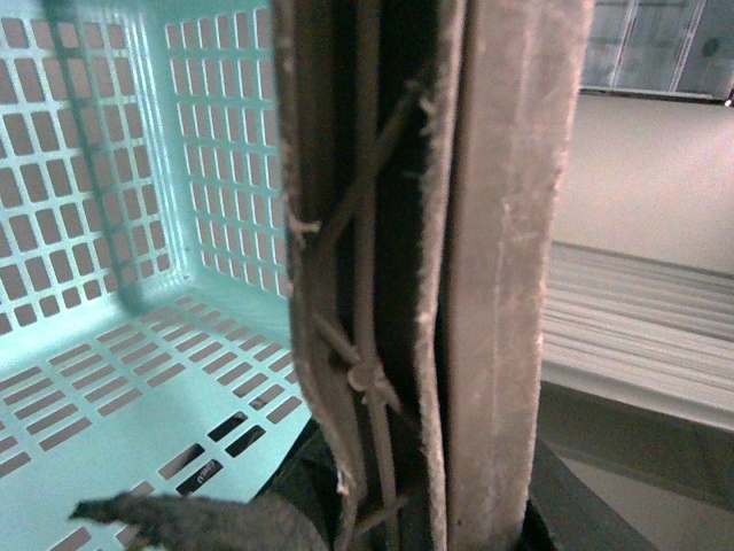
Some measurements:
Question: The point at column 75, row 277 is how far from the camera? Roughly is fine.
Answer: The point at column 75, row 277 sits about 31 centimetres away.

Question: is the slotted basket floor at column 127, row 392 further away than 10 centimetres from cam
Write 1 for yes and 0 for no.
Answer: 1

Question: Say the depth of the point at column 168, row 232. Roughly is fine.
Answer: I'd estimate 35 centimetres.

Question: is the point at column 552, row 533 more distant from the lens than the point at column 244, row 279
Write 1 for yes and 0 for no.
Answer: 0

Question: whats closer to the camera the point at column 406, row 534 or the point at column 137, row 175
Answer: The point at column 406, row 534 sits closer.

